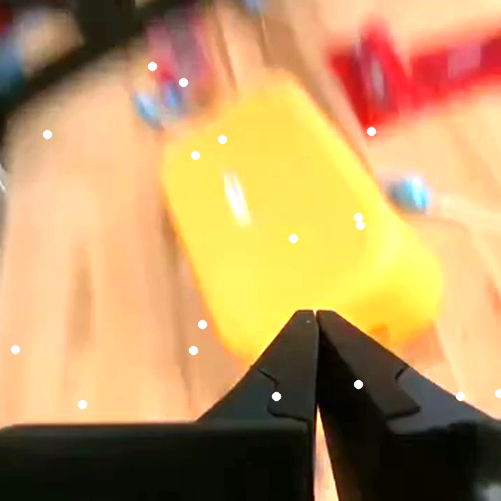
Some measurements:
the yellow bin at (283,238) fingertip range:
13.8 cm.
